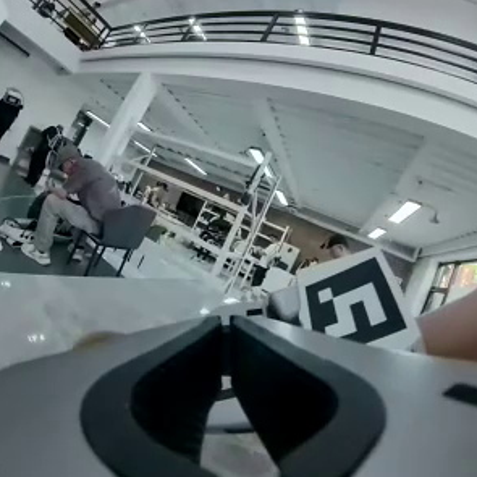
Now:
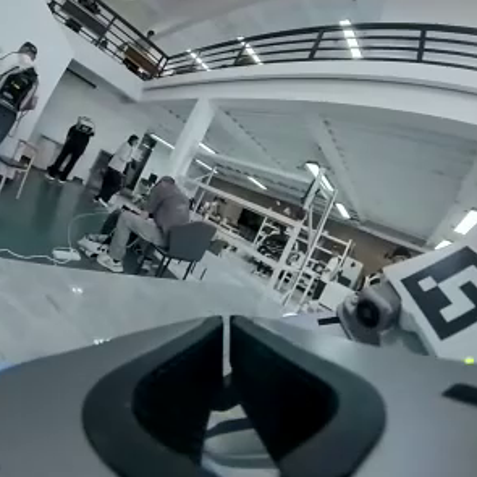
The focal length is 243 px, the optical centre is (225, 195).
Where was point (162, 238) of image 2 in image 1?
[95, 224]
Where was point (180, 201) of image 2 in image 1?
[111, 183]
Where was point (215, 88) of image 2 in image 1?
[159, 63]
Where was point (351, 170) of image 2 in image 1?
[293, 157]
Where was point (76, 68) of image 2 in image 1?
[8, 32]
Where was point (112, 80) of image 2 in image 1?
[47, 47]
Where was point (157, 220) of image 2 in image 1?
[86, 204]
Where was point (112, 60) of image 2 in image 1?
[50, 27]
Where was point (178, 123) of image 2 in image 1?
[116, 99]
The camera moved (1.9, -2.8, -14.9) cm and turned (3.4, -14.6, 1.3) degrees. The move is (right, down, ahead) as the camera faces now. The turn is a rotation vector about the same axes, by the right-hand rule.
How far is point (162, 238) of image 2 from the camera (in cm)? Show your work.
In image 1: (95, 224)
Lens distortion: too large to triangulate
Estimated depth ≈ 212.9 cm
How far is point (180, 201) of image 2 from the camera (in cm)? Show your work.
In image 1: (111, 183)
Lens distortion: too large to triangulate
Estimated depth ≈ 222.0 cm
